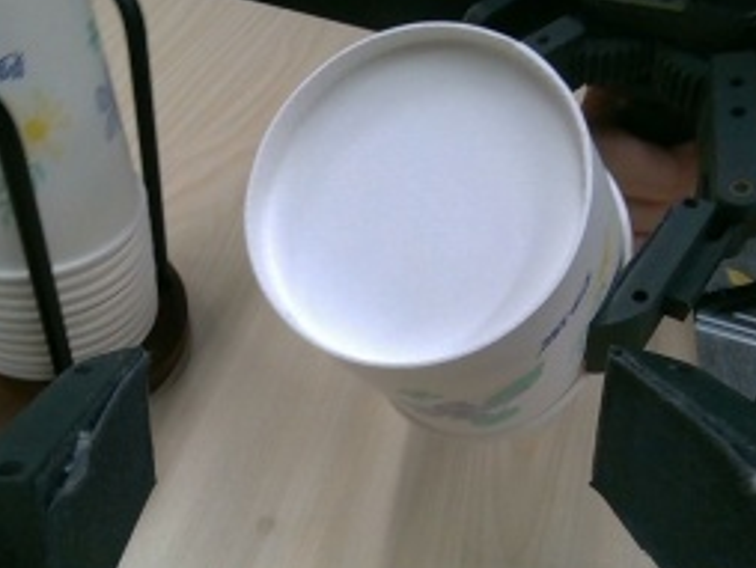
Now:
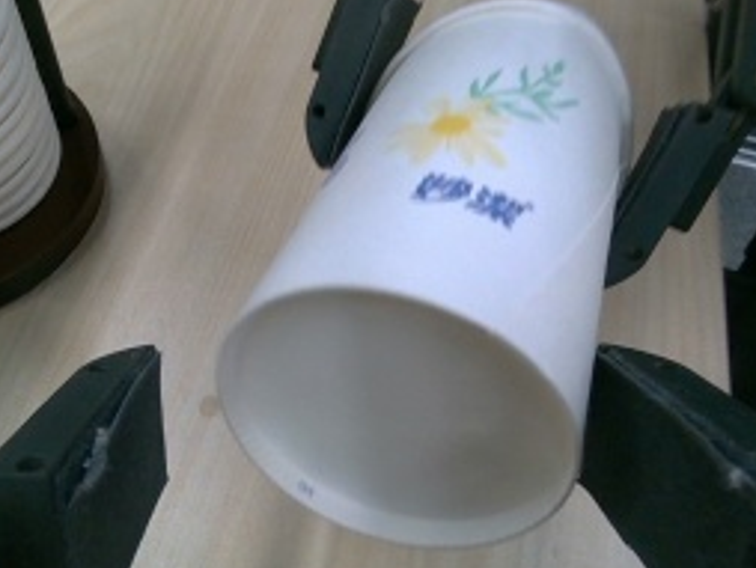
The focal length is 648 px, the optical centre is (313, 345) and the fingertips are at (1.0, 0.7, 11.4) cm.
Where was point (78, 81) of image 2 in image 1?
[173, 253]
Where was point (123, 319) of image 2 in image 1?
[196, 445]
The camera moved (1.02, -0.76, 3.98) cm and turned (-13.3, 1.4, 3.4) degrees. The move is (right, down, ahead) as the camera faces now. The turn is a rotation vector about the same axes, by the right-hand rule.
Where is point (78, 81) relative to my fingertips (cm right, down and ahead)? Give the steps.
In image 1: (173, 253)
Lens distortion: small
Corrected for the turn = (173, 253) rotated by (13.3, -1.4, -3.4) degrees = (137, 100)
Shift in x = 137 - 78 = 59 px
Pixels from centre = 137 - 313 = -176 px
Depth = (focal length × move right - pixels from centre × move ahead) / shift = (648 × 1.02 - (-176) × 3.98) / 59 = (660.96 - (-700.48)) / 59 = 1361.44 / 59 = 23.1 cm
Right of the camera = (x - centre x) × depth / focal length = (78 - 313) × 23.1 / 648 = -8.4 cm
Down from the camera = (y - centre y) × depth / focal length = (81 - 345) × 23.1 / 648 = -9.4 cm
Offset = (right, down, depth) - fingertips = (-8.4, -9.4, 23.1) - (1.0, 0.7, 11.4) = (-9.4, -10.1, 11.7) cm
Between the fingers? no
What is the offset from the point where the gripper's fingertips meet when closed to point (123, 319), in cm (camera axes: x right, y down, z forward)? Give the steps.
In image 1: (196, 445)
Lens distortion: small
Corrected for the turn = (196, 445) rotated by (13.3, -1.4, -3.4) degrees = (182, 301)
Shift in x = 182 - 123 = 59 px
Pixels from centre = 182 - 313 = -131 px
Depth = (focal length × move right - pixels from centre × move ahead) / shift = (648 × 1.02 - (-131) × 3.98) / 59 = (660.96 - (-521.38)) / 59 = 1182.34 / 59 = 20.0 cm
Right of the camera = (x - centre x) × depth / focal length = (123 - 313) × 20.0 / 648 = -5.9 cm
Down from the camera = (y - centre y) × depth / focal length = (319 - 345) × 20.0 / 648 = -0.8 cm
Offset = (right, down, depth) - fingertips = (-5.9, -0.8, 20.0) - (1.0, 0.7, 11.4) = (-6.9, -1.5, 8.6) cm
Between the fingers? no
